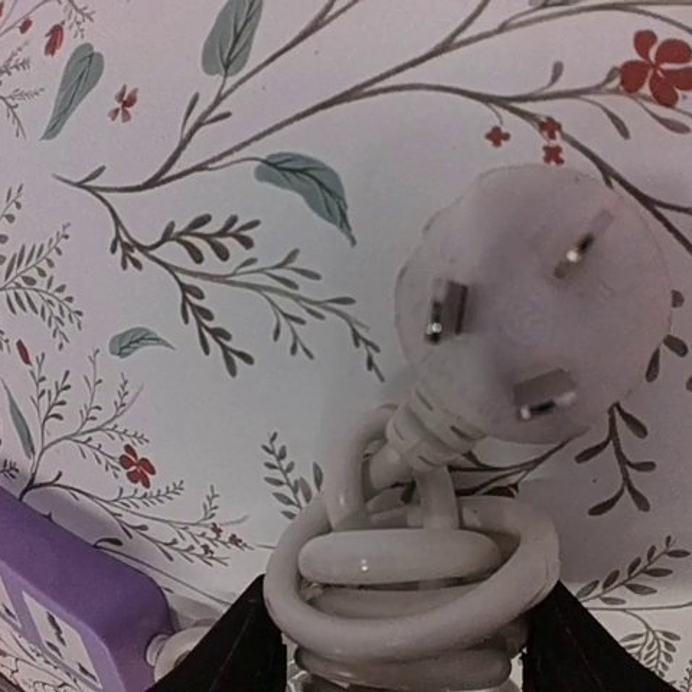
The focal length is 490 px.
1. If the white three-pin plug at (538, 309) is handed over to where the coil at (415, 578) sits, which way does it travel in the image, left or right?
Left.
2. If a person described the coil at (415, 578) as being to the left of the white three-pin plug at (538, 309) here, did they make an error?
No.
